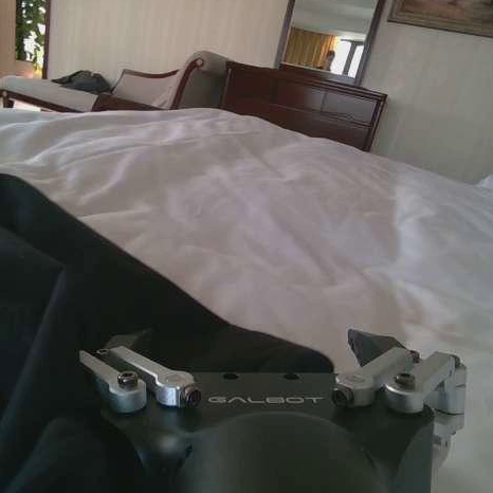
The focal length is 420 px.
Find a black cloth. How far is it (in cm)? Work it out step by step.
Position in the image: (86, 80)
Endpoints: (64, 76), (109, 86)
Apparent size = sqrt((109 - 64)^2 + (86 - 76)^2) = 46 px
Physical size: about 40.9 cm
Distance = focal length * physical size / apparent size = 420 * 40.9 / 46 = 373.4 cm
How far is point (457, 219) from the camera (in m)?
0.629
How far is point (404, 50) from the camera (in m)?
3.018
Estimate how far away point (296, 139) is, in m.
1.241
